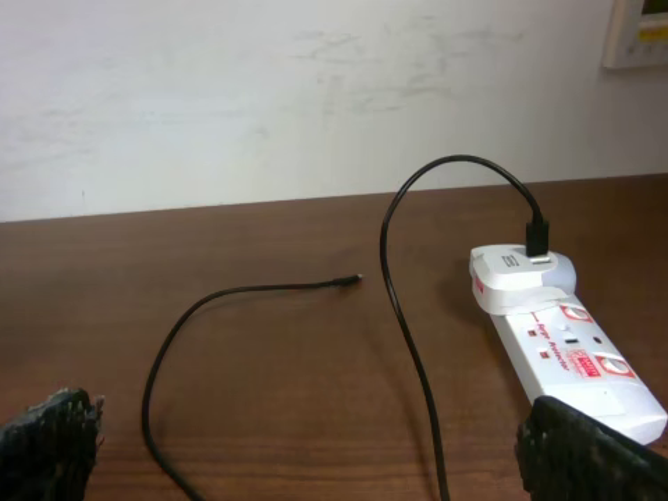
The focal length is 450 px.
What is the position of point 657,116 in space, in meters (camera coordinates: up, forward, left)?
(0.168, 0.578, -0.404)

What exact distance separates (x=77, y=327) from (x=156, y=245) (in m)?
0.156

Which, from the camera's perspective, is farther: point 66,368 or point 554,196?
point 554,196

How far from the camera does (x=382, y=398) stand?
316 mm

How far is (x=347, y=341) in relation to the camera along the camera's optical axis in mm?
371

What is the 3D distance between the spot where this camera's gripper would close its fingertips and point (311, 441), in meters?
0.213

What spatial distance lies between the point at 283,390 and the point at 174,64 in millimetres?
422

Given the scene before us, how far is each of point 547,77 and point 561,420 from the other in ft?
1.871

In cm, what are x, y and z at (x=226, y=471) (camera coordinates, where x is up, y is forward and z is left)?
(-13.6, 27.4, 6.6)

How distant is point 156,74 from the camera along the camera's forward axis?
1.789ft

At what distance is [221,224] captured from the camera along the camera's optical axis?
0.581 metres

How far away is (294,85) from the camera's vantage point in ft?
1.820

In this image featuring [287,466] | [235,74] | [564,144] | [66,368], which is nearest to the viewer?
[287,466]

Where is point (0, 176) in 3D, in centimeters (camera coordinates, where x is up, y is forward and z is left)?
(10.4, 60.6, 46.7)

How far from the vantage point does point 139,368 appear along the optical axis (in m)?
0.358

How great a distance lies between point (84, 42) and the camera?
0.525 metres

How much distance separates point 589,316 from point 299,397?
22.2 centimetres

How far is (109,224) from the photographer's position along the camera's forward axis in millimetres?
606

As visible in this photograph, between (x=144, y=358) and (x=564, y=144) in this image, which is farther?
(x=564, y=144)

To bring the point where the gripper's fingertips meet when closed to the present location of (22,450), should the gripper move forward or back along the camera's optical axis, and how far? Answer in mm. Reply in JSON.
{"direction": "back", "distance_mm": 25}

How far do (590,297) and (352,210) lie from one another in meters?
0.287

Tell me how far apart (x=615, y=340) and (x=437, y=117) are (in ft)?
1.106

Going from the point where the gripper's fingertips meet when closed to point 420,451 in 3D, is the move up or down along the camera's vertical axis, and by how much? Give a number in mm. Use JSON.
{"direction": "down", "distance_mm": 88}

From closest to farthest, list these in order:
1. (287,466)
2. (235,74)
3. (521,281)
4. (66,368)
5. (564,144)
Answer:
1. (287,466)
2. (521,281)
3. (66,368)
4. (235,74)
5. (564,144)

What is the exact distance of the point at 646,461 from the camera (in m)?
0.067

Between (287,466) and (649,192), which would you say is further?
(649,192)

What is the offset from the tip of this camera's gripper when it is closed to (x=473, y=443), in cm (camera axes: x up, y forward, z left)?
(-8.4, 18.7, -9.0)
